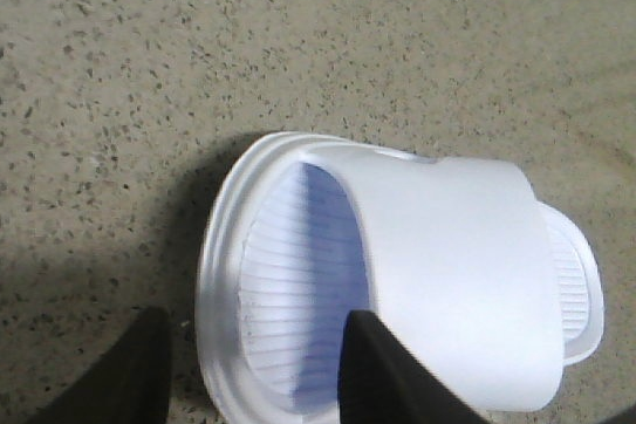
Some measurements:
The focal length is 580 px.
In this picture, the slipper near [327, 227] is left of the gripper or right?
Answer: Going by the photo, right.
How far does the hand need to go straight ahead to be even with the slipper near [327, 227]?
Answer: The slipper near [327, 227]: 68 mm.
